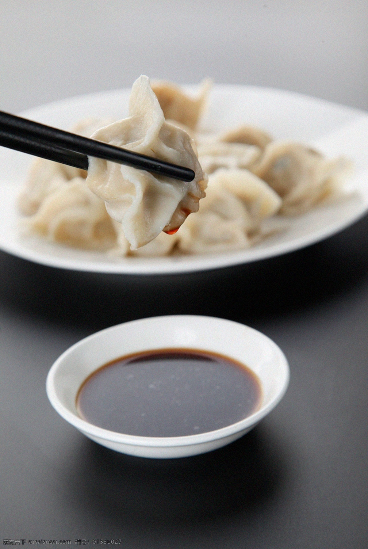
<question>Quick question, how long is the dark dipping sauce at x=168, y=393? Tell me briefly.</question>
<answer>Approximately 7.6 cm.</answer>
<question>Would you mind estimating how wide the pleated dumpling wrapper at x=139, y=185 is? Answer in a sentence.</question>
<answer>I'd say 4.0 cm.</answer>
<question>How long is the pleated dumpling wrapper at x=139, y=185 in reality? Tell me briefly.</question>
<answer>Around 5.8 cm long.</answer>
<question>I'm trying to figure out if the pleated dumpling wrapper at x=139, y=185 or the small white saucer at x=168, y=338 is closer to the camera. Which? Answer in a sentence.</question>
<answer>The pleated dumpling wrapper is closer to the camera.</answer>
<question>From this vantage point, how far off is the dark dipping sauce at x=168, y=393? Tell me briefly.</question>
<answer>Estimated at 40.0 cm.</answer>
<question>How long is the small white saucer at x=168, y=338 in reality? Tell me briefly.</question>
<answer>10.2 cm end to end.</answer>
